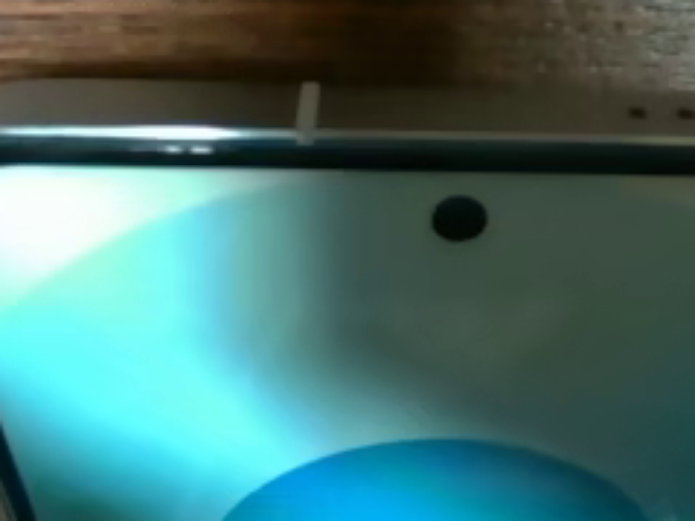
1. The point at (205, 27) is how far from the camera, in cm? Answer in a sentence.
In camera coordinates, the point at (205, 27) has a depth of 6.7 centimetres.
2. Now find how far the point at (394, 379) is from the point at (510, 161). In cm, please. Answer in a sentence.
The actual distance between the point at (510, 161) and the point at (394, 379) is close to 1.8 centimetres.
3. How distant is the point at (373, 237) from the point at (292, 423), in cm? Answer in a sentence.
The segment joining the point at (292, 423) and the point at (373, 237) has a length of 1.7 centimetres.
4. How far does the point at (295, 120) lie from the point of view of this shot, in cm? Answer in a sentence.
The depth of the point at (295, 120) is 5.7 centimetres.
